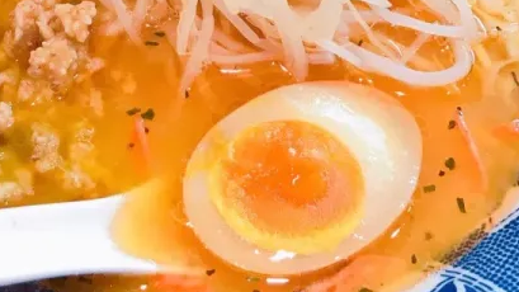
Looking at this photo, what's the depth of the halved soft-boiled egg, in m?
Answer: 0.324
camera to the egg white distance pls
[m]
Answer: 0.334
how far between the halved soft-boiled egg at pixel (303, 177) and the egg white at pixel (352, 128)
[m]
Answer: 0.020
Is the gap between the camera and the point at (55, 253) smaller than 0.5m? Write 1 for yes and 0 for no.
Answer: 1
does the point at (451, 155) sit further than 0.22m away from the lens
Write 1 for yes and 0 for no.
Answer: 1
